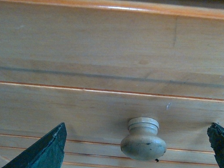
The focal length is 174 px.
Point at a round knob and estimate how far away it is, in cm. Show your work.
Location: (143, 138)
Edges: (138, 160), (152, 118)
Size in the image = √((152 − 138)² + (160 − 118)²) = 44 px
Actual size ≈ 2.4 cm
Depth = focal length × actual size ÷ size in the image = 174 × 2.4 ÷ 44 = 9.5 cm
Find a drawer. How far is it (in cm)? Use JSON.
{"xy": [90, 102], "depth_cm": 8.7}
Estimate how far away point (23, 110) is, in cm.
9.7
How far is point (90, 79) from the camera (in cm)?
7.4
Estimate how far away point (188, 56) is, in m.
0.061
